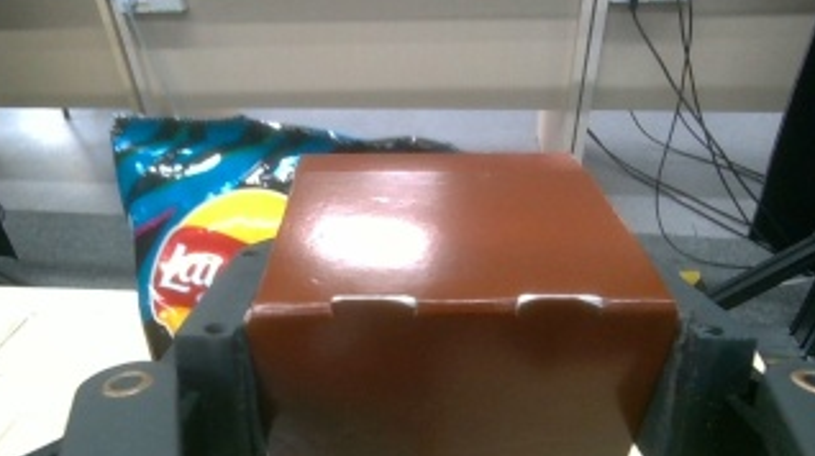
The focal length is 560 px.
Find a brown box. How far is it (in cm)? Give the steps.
Position in the image: (465, 316)
Endpoints: (252, 349), (667, 349)
Span in the image = 667 - 252 = 415 px
Actual span ≈ 5.4 cm
Distance = focal length × actual span / span in the image = 560 × 5.4 / 415 = 7.3 cm
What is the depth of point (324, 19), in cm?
136.0
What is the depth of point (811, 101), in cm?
98.0
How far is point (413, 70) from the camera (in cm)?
142.0
